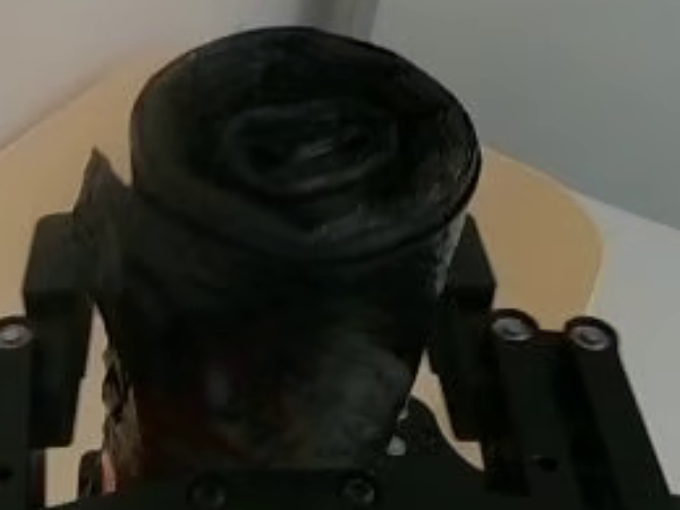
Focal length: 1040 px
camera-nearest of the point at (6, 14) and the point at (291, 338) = point at (291, 338)
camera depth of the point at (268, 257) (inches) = 5
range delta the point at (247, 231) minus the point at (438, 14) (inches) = -25
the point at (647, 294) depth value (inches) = 23
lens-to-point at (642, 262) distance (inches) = 24
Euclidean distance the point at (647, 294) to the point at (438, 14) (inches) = 11
